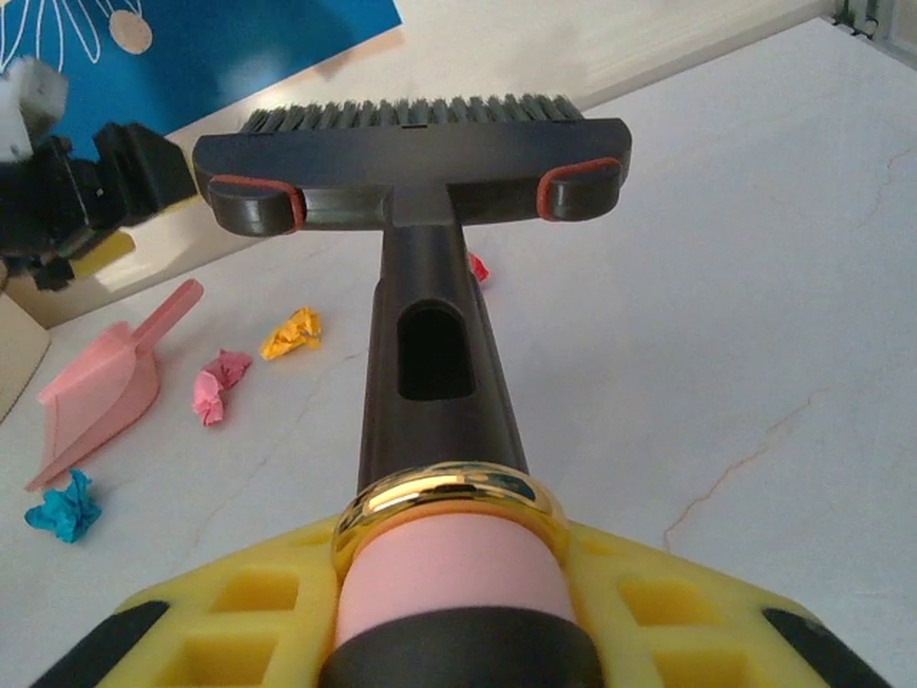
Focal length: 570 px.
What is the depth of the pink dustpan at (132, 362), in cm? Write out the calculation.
Real size ≈ 19.2 cm
Edges: (45, 447), (198, 299)
Size in pixels = √((198 − 45)² + (447 − 299)²) = 213 px
Depth = focal length × real size ÷ size in pixels = 570 × 19.2 ÷ 213 = 51.4 cm
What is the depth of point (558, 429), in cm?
31.2
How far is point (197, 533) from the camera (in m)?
0.362
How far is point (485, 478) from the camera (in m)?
0.065
